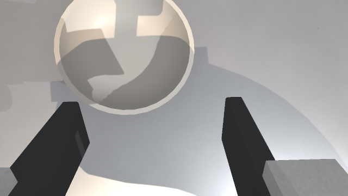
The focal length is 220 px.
Prompt: Is the bowl at 124,52 more than 90 mm from where the picture was taken? (yes/no)
Response: Yes

Prompt: I want to know how far pixel 300,154 is from the camera. Give it in mm.
Response: That's 174 mm.

Prompt: What's the camera depth reading for pixel 97,177 (mm)?
Response: Somewhere near 151 mm.

Prompt: Identify whichever of pixel 6,125 and pixel 246,65 lies farther from the camera.
Response: Pixel 246,65 is the more distant one.

Prompt: I'm wondering how far pixel 97,177 is from the bowl at 124,52. Give it in mm.
Response: About 87 mm.

Prompt: distance camera pixel 16,138
Give it in mm.
Response: Close to 146 mm.

Prompt: Quick one: depth of pixel 191,180 (mm)?
Response: That's 159 mm.

